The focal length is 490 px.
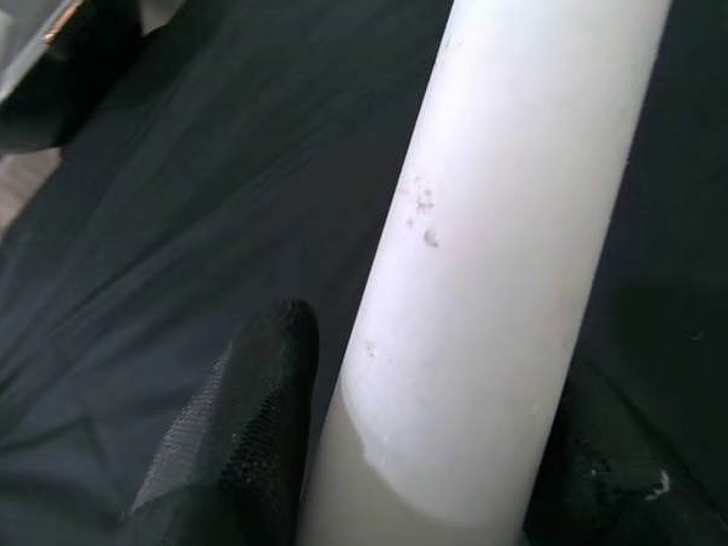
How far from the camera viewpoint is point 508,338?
0.202 ft

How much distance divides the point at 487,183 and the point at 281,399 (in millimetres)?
40

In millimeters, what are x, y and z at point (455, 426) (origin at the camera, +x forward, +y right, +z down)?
(61, 12, 19)

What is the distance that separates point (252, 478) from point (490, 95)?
5.7cm

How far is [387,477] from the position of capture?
0.206 ft

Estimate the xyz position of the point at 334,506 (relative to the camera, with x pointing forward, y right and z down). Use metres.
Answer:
(0.067, -0.004, 0.032)

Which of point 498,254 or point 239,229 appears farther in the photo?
point 239,229

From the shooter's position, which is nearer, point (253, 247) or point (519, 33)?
point (519, 33)

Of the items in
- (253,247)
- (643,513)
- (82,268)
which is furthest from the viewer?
(82,268)

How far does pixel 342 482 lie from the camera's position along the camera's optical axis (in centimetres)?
6.6

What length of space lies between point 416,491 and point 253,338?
3.2cm

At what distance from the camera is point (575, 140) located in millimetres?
63

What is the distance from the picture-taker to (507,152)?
0.063m

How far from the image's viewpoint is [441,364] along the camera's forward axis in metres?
0.062

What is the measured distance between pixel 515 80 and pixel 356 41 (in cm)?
28.7

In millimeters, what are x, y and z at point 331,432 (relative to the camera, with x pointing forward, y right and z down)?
(70, -4, 23)

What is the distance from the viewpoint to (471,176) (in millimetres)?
64

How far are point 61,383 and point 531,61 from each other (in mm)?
325

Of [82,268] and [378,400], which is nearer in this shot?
[378,400]

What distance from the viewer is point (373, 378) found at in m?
0.066

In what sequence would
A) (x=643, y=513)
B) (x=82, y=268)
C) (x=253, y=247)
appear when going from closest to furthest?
1. (x=643, y=513)
2. (x=253, y=247)
3. (x=82, y=268)

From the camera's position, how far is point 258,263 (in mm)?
255

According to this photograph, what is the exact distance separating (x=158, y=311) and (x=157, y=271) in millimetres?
36
